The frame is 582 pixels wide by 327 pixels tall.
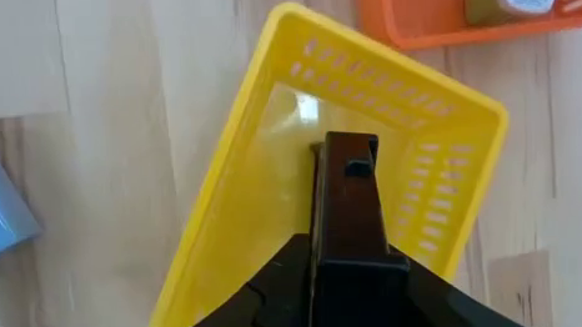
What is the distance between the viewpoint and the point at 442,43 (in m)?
0.171

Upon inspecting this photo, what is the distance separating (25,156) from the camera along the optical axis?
7.58 inches

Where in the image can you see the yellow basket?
(212, 231)

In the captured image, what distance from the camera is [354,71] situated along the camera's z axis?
18.2cm

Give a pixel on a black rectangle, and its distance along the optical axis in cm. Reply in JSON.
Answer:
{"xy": [347, 200], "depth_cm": 9.7}

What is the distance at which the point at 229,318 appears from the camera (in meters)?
0.062

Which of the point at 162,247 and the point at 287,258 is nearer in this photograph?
the point at 287,258

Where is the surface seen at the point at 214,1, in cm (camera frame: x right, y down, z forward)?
(-3.9, -8.2, 21.0)

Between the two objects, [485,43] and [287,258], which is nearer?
[287,258]

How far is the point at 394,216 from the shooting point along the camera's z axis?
0.218m

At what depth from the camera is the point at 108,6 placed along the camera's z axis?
0.200 m

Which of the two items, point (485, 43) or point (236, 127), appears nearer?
point (236, 127)

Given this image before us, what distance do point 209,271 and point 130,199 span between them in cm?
5.3

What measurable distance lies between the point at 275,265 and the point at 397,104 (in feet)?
0.443

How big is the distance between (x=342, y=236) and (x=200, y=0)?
6.71 inches

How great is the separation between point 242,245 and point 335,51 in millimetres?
107

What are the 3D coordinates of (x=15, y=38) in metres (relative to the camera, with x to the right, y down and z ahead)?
(-0.128, -0.058, 0.192)

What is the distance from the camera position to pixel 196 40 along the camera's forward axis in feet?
0.683

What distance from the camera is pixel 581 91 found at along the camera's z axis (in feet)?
0.835
